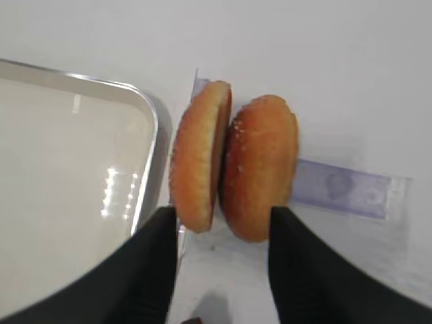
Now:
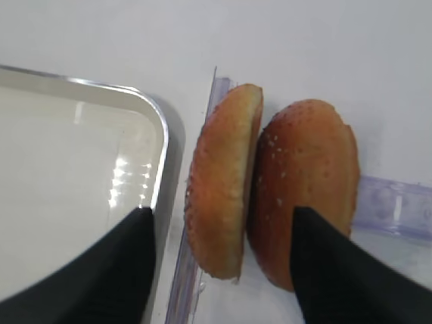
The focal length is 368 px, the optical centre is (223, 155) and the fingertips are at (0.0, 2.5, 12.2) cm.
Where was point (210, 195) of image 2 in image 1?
[186, 159]
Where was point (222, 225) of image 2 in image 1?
[195, 181]
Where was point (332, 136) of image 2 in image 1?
[279, 120]
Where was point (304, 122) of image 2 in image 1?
[260, 110]
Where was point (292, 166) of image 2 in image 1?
[249, 142]
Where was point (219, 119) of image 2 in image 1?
[194, 104]
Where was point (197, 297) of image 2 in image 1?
[180, 262]
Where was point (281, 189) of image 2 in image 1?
[241, 159]
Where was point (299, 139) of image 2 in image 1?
[255, 122]
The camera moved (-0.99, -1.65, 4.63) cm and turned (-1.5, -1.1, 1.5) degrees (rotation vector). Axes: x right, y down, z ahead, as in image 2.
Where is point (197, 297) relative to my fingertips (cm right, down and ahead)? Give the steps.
Same point in image 1: (180, 262)
Lens distortion: small
Without the rotation = (180, 262) rotated by (1.5, 1.1, -1.5) degrees = (190, 252)
Disparity in y = 252 - 297 = -45 px
Pixels from centre = 252 - 155 = 97 px
Depth = (focal length * move down - pixels from centre * move ahead) / disparity = (368 * (-1.65) - 97 * 4.63) / (-45) = (-607.2 - 449.11) / (-45) = -1056.31 / (-45) = 23.5 cm
Right of the camera = (x - centre x) * depth / focal length = (197 - 223) * 23.5 / 368 = -1.7 cm
Down from the camera = (y - centre y) * depth / focal length = (297 - 155) * 23.5 / 368 = 9.1 cm
From the fingertips = (right, down, depth) - fingertips = (-1.7, 9.1, 23.5) - (0.0, 2.5, 12.2) = (-1.7, 6.6, 11.3) cm
Between the fingers? no
